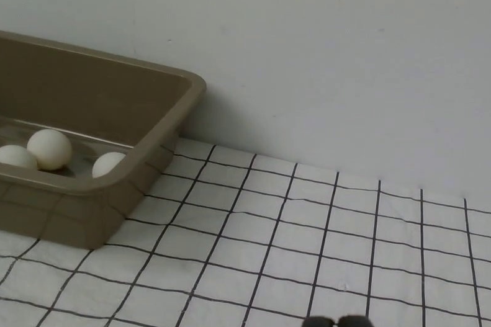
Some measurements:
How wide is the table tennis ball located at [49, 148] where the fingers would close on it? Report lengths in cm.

I'd estimate 3.5 centimetres.

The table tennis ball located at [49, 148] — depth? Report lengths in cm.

Estimated at 54.5 centimetres.

